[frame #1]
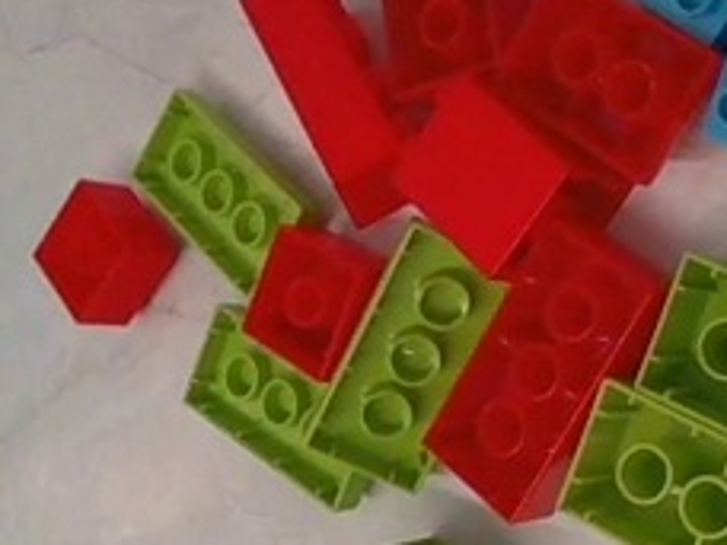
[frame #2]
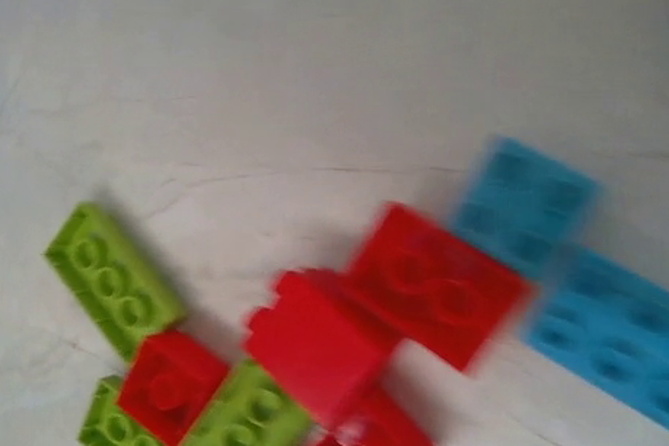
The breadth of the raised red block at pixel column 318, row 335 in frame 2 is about 1.5 inches.
